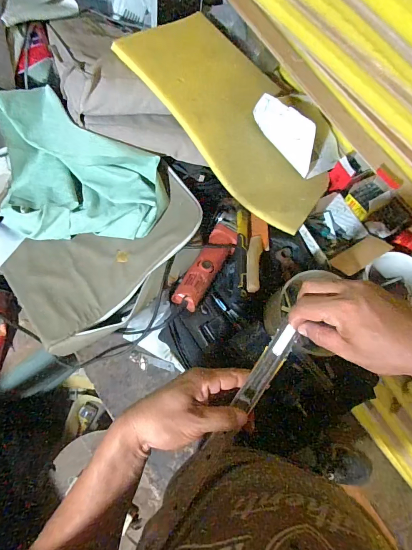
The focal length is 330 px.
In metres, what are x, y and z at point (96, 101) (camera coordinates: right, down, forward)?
(-0.205, -0.325, 0.620)

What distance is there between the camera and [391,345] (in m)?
0.28

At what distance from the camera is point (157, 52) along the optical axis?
0.68m

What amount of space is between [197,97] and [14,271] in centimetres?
53.7

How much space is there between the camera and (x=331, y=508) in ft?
1.09

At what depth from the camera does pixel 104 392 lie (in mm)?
700

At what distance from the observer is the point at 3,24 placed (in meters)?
0.62

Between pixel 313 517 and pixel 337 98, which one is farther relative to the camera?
pixel 337 98

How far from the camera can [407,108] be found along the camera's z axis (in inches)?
24.78

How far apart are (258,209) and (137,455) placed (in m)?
0.52

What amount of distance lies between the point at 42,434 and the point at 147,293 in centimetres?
76.3

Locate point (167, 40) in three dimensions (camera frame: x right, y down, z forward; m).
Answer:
(-0.081, -0.496, 0.698)

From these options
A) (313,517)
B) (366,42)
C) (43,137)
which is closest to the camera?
(313,517)

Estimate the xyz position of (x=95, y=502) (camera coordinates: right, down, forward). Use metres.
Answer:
(-0.104, 0.213, 0.310)

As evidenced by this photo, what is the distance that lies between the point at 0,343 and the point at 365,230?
1.02 meters

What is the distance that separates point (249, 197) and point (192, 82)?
0.27m

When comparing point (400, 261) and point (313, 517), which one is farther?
point (400, 261)

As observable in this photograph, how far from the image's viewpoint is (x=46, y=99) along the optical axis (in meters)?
0.69

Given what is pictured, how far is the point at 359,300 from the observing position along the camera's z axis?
0.944 ft

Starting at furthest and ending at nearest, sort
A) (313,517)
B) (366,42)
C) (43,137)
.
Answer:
(43,137) > (366,42) > (313,517)

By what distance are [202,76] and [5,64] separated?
0.39 m

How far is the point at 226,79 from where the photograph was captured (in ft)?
2.44
